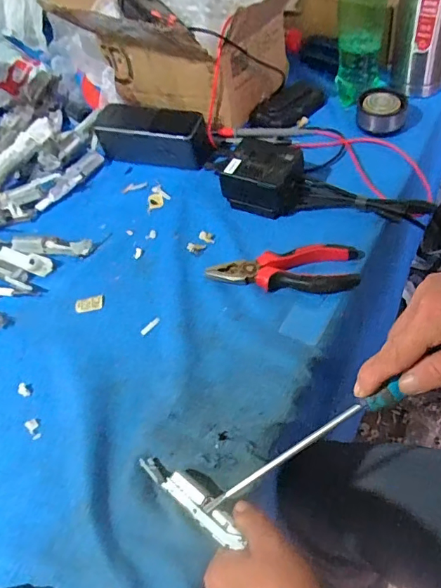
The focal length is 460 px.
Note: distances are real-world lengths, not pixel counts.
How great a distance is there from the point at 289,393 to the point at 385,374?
131mm

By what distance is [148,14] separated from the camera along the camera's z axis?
68.2cm

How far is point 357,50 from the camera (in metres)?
0.618

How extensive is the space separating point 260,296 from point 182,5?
0.479 meters

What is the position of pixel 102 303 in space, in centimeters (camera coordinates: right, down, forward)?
(-10.8, 1.4, 50.4)

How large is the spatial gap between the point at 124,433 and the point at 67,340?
0.127 meters

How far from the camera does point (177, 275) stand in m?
0.511

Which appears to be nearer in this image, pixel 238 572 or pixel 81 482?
pixel 238 572

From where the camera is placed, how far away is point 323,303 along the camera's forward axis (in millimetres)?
452

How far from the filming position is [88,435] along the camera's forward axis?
1.350ft

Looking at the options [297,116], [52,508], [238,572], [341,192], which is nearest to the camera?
[238,572]

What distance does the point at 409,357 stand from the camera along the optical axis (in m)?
0.271

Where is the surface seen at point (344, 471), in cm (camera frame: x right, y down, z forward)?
(13.7, 19.5, 46.5)

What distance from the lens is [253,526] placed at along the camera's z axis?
314 millimetres

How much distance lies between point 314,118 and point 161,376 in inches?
16.78

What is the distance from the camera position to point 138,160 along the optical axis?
0.648 m

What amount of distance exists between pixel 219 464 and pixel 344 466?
182 mm

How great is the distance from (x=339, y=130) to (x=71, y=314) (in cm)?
41.0

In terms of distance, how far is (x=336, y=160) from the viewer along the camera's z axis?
1.942 feet

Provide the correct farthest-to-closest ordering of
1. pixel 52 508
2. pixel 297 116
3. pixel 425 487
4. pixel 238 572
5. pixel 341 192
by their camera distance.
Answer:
1. pixel 297 116
2. pixel 341 192
3. pixel 425 487
4. pixel 52 508
5. pixel 238 572

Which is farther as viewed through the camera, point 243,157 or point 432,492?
point 243,157

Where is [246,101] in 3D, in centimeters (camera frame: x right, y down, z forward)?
(4.5, -24.9, 64.2)

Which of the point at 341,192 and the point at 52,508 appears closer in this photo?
the point at 52,508
